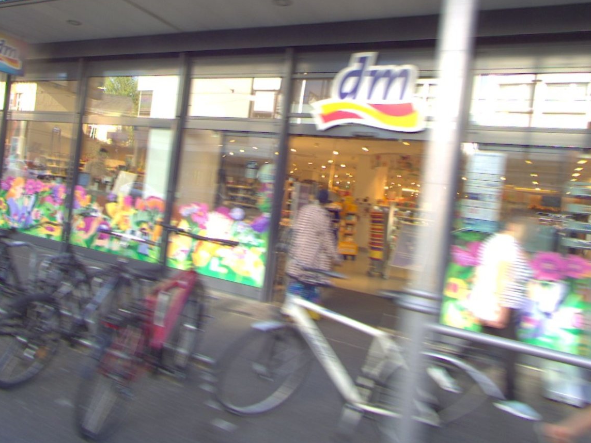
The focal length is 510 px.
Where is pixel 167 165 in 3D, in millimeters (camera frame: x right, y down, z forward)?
(-1910, -805, 7418)

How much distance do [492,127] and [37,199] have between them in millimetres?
7256

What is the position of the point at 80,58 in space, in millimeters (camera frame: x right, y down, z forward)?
(-3529, -2573, 7971)

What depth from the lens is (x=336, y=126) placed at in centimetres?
620

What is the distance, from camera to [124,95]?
31.5 ft

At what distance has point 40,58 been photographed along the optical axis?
8282 millimetres

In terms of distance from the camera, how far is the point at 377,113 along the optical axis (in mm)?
5914

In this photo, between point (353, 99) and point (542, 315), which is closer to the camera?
point (542, 315)

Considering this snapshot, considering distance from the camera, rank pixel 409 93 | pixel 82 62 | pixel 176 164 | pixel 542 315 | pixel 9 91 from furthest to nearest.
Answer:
pixel 9 91 > pixel 82 62 > pixel 176 164 > pixel 409 93 > pixel 542 315

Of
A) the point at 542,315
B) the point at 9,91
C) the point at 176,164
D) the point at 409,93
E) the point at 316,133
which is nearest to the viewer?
the point at 542,315

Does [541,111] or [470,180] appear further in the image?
[541,111]

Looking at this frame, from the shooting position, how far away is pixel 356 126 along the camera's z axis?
19.8 feet

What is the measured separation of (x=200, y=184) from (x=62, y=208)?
99.9 inches

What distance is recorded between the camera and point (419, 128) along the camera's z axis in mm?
5720

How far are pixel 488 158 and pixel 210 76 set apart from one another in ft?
12.3

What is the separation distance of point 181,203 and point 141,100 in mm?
3757

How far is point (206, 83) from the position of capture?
7647mm

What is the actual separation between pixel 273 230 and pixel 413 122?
2.07m

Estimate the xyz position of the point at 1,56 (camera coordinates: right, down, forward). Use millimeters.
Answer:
(-4688, -2536, 7637)

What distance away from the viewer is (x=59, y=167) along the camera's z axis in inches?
695

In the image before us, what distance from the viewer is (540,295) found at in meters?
5.32

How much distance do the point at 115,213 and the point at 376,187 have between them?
384 inches

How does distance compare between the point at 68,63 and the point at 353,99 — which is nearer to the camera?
the point at 353,99
